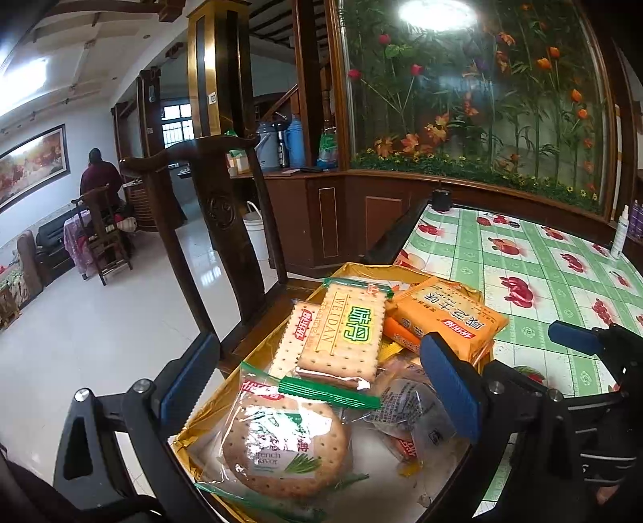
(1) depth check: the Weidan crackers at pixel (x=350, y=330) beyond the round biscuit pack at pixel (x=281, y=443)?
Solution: yes
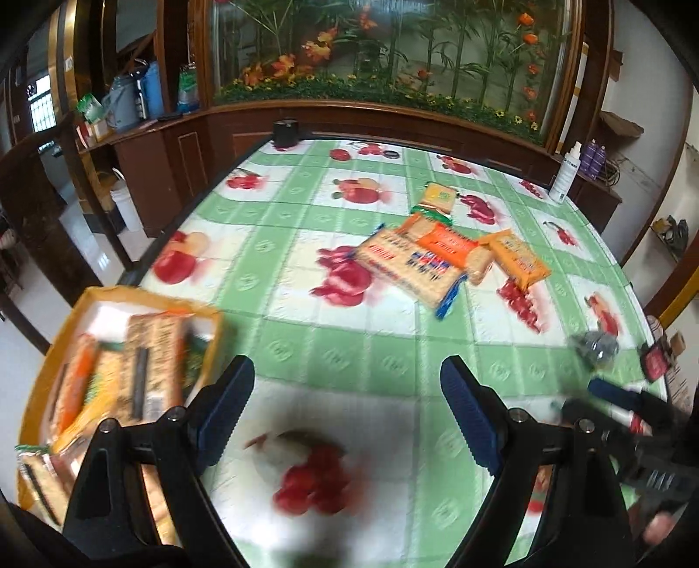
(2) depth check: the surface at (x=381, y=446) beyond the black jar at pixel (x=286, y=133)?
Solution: no
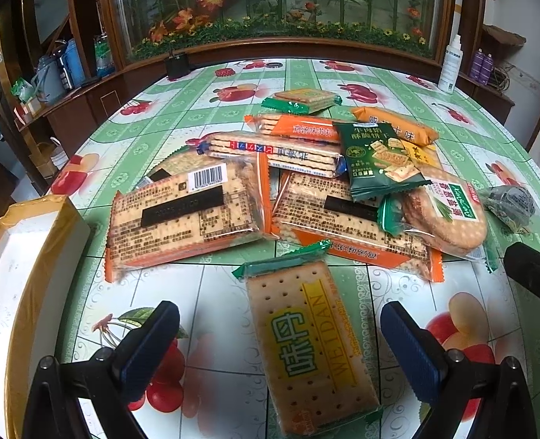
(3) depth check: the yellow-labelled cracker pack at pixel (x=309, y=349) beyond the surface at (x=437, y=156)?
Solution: no
